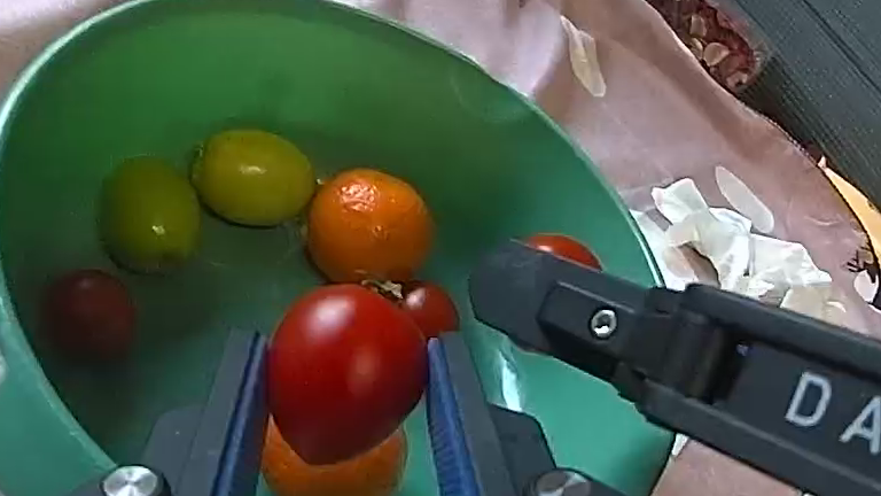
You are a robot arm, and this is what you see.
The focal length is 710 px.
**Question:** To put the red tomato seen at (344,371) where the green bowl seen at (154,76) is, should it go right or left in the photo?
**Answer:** left

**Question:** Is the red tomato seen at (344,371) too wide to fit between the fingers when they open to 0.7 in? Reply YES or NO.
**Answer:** YES.

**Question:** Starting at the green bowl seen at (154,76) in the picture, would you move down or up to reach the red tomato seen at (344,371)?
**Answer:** down

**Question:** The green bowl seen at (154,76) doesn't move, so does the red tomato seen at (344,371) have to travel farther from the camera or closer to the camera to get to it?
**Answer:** farther

